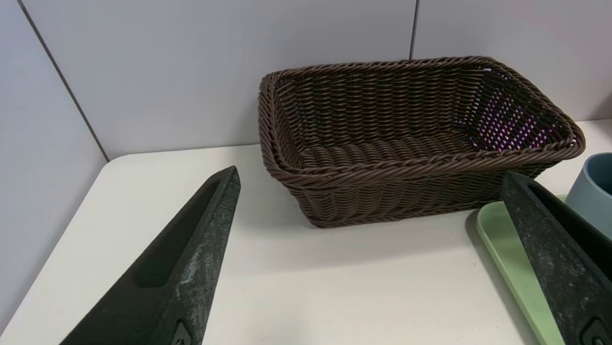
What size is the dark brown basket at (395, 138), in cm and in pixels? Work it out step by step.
Real span ≈ 29.4 cm
Opposite edges: (262, 152), (571, 120)
Span in pixels = √((571 - 262)² + (152 - 120)²) = 311 px
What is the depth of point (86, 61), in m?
0.383
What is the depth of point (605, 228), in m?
0.263
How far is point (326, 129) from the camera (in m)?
0.455
